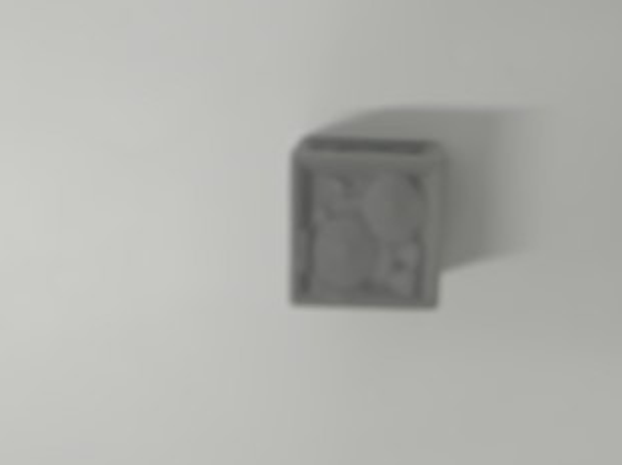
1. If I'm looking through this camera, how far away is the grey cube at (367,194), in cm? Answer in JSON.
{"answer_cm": 35.4}
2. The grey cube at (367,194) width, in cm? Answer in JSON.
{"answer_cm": 5.1}
